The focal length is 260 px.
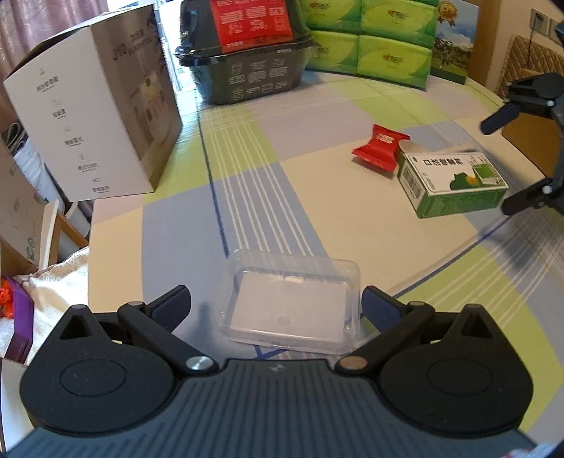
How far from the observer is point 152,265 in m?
0.20

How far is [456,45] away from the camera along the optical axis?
35.3cm

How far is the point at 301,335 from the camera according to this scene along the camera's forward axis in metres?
0.16

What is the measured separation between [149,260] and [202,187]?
0.291 feet

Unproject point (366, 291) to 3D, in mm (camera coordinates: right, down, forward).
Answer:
(48, 36, 132)

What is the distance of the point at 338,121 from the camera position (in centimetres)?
31.1

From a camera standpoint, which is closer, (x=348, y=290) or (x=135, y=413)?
(x=135, y=413)

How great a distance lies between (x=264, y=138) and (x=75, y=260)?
23.18 inches

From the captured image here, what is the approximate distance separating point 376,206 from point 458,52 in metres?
0.47

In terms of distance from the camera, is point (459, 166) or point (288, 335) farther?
point (459, 166)

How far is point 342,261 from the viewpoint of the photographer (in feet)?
0.63

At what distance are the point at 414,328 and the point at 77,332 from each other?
4.62 inches

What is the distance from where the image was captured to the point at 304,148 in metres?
0.28

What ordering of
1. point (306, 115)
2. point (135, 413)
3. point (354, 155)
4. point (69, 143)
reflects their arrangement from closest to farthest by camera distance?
point (135, 413) → point (69, 143) → point (354, 155) → point (306, 115)

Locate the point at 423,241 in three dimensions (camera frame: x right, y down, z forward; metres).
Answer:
(0.122, 0.014, 0.197)

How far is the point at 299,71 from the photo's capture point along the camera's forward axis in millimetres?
356

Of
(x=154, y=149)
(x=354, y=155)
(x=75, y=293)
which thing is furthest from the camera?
(x=75, y=293)

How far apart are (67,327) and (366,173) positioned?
0.26 meters

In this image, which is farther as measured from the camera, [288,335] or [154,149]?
[154,149]

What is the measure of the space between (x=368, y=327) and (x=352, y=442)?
136 mm

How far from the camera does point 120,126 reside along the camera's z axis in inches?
7.27

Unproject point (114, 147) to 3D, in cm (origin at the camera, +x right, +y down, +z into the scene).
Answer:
(-14.9, -7.1, 20.0)

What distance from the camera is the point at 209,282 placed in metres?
0.19
